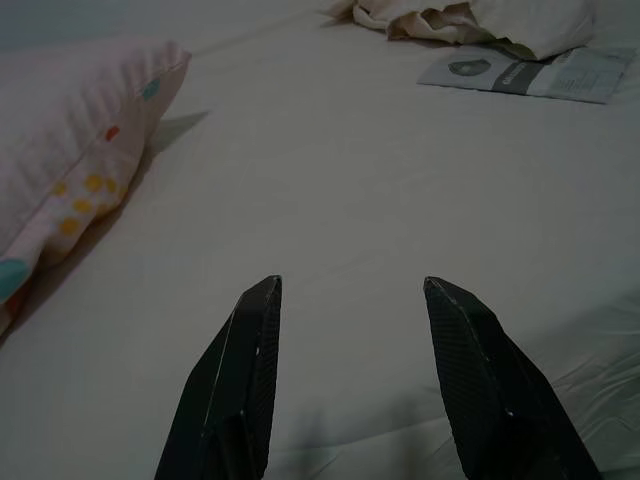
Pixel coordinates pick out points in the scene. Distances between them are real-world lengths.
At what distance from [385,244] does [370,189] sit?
78 millimetres

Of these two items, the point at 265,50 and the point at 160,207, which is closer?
the point at 160,207

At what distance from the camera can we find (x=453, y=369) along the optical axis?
91 mm

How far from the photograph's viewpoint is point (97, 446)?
0.815ft

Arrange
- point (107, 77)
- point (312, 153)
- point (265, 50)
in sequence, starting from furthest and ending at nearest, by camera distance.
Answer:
point (265, 50), point (312, 153), point (107, 77)

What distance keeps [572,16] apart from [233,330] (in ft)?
2.047

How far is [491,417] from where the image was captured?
2.80 inches

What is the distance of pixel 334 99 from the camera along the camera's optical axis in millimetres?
562

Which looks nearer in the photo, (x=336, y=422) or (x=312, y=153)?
(x=336, y=422)

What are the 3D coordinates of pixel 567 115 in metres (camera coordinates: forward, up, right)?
(0.426, 0.125, 0.263)

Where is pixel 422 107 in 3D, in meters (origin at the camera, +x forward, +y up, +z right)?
(0.496, 0.155, 0.126)

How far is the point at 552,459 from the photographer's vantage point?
0.204 feet

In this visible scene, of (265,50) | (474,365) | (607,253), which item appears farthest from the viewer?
(265,50)

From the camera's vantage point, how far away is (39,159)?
0.327m

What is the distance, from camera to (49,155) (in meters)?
0.335

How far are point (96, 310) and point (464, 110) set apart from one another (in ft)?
1.426

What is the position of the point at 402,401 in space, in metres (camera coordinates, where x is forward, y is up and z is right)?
(0.249, -0.104, 0.051)

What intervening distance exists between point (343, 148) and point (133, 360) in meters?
0.301

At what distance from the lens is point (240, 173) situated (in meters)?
0.462

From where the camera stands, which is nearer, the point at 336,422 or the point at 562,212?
the point at 336,422

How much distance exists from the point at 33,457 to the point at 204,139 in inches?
15.66

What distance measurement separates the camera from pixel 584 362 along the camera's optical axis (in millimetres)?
264

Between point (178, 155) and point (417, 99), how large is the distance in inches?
12.48
